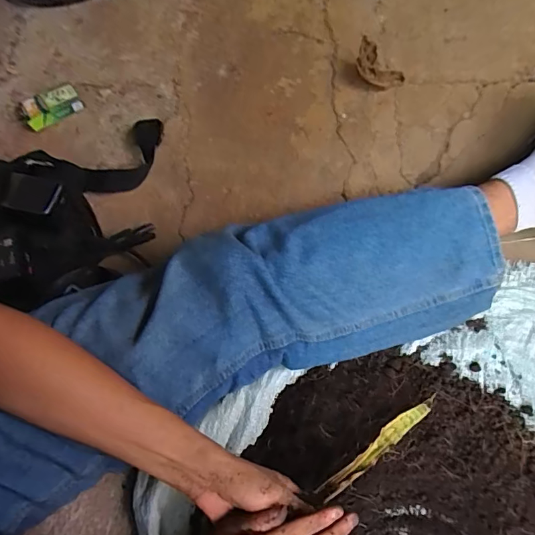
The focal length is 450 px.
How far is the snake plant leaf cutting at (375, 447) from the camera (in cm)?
44.7
